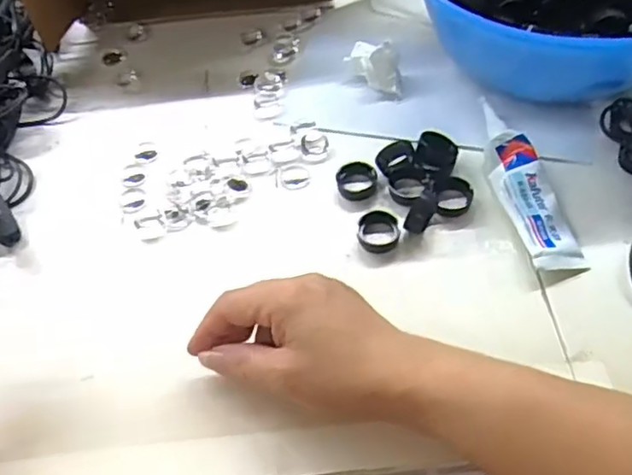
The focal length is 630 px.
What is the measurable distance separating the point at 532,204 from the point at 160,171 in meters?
0.267

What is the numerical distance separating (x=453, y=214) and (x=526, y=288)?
0.232ft

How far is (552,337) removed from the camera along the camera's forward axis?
364 millimetres

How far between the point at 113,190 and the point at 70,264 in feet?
0.214

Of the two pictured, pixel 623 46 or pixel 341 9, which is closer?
pixel 623 46

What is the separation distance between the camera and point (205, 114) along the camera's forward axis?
50.0cm

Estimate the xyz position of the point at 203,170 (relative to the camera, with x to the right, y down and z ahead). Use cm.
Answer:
(-8.2, -4.9, 45.8)

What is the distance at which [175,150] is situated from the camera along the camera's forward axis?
18.81 inches

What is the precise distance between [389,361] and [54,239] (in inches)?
10.55

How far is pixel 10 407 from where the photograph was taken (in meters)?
0.363

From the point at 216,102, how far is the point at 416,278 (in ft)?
0.750

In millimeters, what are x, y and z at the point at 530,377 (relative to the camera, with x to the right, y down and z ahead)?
(105, 69, 307)

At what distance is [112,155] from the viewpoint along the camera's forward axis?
485 millimetres

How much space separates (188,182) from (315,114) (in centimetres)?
11.4

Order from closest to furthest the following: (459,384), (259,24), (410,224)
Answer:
(459,384) < (410,224) < (259,24)

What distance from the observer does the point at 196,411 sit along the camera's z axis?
35.0 centimetres

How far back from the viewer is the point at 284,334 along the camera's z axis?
0.321 meters

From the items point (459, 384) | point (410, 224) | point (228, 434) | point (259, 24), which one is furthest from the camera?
point (259, 24)

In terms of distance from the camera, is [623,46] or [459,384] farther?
[623,46]

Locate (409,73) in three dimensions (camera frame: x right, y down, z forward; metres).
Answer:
(0.077, -0.135, 0.516)

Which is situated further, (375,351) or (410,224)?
(410,224)

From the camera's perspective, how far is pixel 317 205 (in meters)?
0.438

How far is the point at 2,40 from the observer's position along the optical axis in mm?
524
